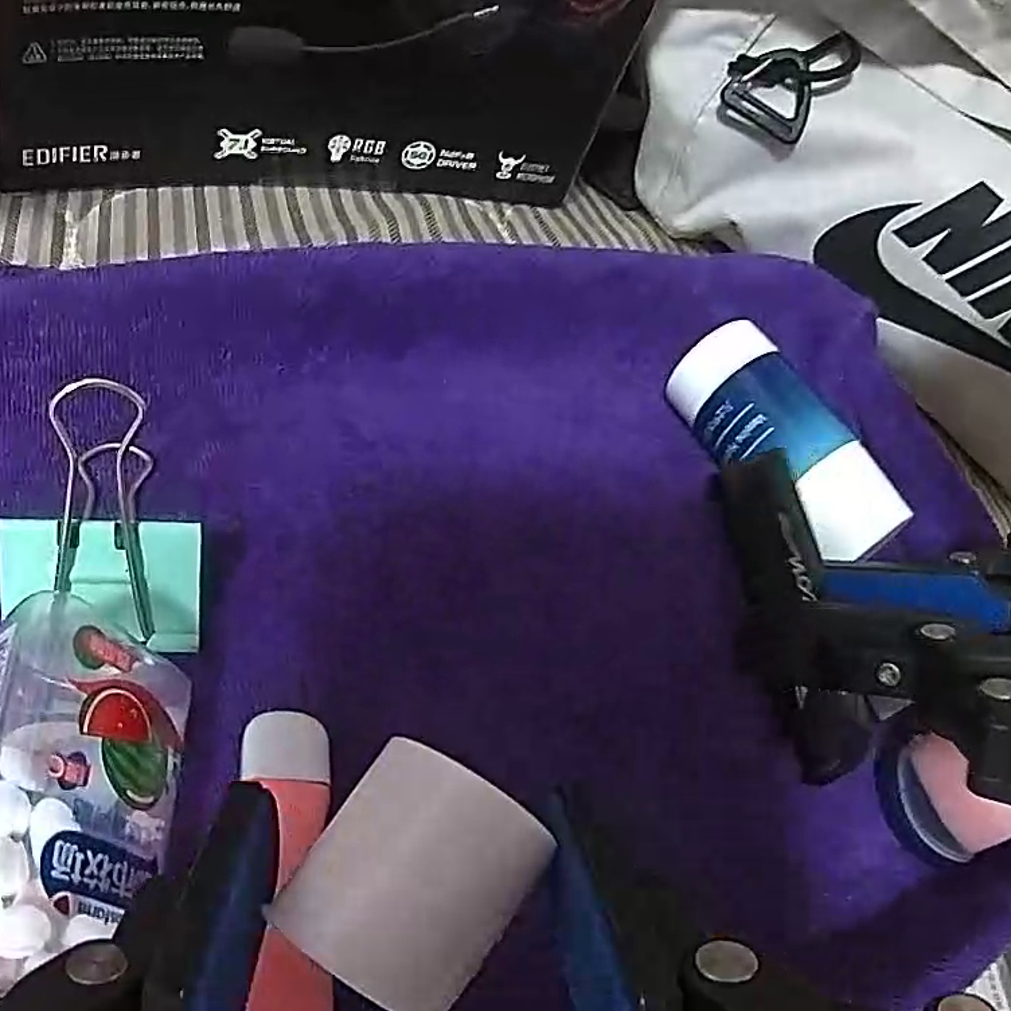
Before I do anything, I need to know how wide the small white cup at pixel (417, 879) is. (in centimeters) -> About 2.7 cm across.
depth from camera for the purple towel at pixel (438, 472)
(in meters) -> About 0.202 m.
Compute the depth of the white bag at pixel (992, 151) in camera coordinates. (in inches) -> I'd estimate 8.3 in.
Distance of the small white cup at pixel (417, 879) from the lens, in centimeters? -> Somewhere near 9.6 cm.
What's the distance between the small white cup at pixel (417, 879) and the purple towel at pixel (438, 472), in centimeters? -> 12.4 cm
